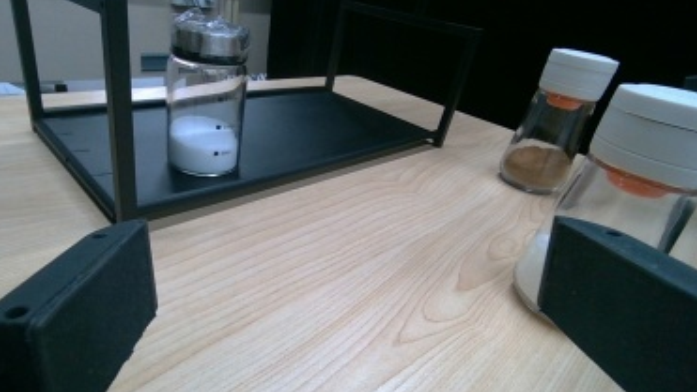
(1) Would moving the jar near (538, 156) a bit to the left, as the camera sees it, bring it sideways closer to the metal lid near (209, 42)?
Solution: yes
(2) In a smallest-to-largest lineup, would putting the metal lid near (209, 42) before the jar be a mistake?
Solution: no
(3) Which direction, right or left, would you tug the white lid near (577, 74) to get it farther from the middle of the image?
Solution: right
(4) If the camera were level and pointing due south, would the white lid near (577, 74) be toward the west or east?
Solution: west
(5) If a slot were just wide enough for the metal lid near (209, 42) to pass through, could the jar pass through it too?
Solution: no
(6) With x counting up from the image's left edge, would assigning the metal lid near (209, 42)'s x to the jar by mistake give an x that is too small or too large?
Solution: too small
